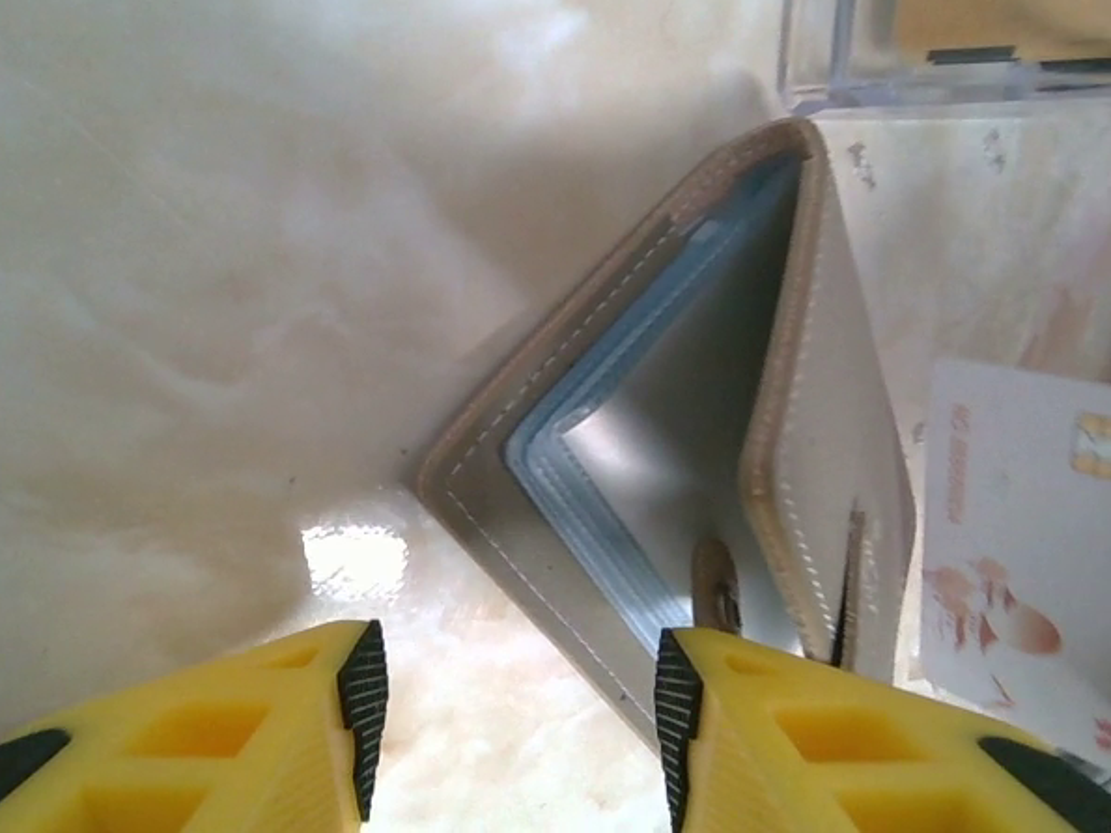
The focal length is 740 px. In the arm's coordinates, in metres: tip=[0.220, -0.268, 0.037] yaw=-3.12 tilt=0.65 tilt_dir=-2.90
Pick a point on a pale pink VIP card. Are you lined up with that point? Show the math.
Pale pink VIP card: at (1024, 542)
Where the gripper would land if lowered vertically: (429, 575)
Gap right in the image ~ 0.094 m
Gap up in the image ~ -0.003 m
Image right, in the arm's axes = (cos(yaw), sin(yaw)) = (cos(-3.12), sin(-3.12)) = (-1.000, -0.022)
Image up, in the arm's axes = (-sin(yaw), cos(yaw)) = (0.022, -1.000)
Move = gap right * image right + gap up * image up = 0.094 * (-1.000, -0.022) + (-0.003) * (0.022, -1.000) = (-0.094, 0.001) m
Target = tip + move = (0.220, -0.268) + (-0.094, 0.001) = (0.126, -0.267) m
Distance to move = sqrt((-0.094)**2 + 0.001**2) = 0.094 m
Lined up (within 0.02 m)? 0.094 >= 0.02, so no
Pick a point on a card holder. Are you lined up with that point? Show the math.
Card holder: at (697, 402)
Where the gripper would land if lowered vertically: (429, 575)
Gap right in the image ~ 0.035 m
Gap up in the image ~ 0.027 m
Image right, in the arm's axes = (cos(yaw), sin(yaw)) = (cos(-3.12), sin(-3.12)) = (-1.000, -0.022)
Image up, in the arm's axes = (-sin(yaw), cos(yaw)) = (0.022, -1.000)
Move = gap right * image right + gap up * image up = 0.035 * (-1.000, -0.022) + 0.027 * (0.022, -1.000) = (-0.034, -0.028) m
Target = tip + move = (0.220, -0.268) + (-0.034, -0.028) = (0.186, -0.296) m
Distance to move = sqrt((-0.034)**2 + (-0.028)**2) = 0.044 m
Lined up (within 0.02 m)? 0.044 >= 0.02, so no
